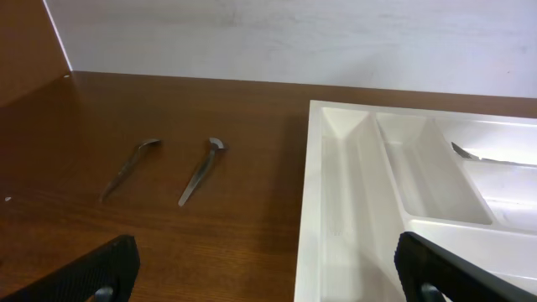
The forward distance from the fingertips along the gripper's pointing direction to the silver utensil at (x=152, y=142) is 0.311 meters.
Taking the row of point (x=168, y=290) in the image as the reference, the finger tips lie above it.
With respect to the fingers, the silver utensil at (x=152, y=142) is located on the left.
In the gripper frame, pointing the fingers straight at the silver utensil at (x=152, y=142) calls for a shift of 0.181 meters to the left and 0.099 meters down.
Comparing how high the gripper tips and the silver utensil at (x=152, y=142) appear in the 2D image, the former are lower.
